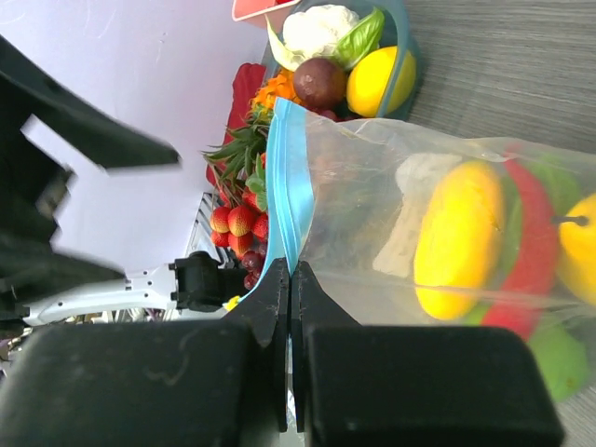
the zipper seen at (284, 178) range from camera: 5.7 inches
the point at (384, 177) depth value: 10.4 inches
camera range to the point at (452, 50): 15.3 inches
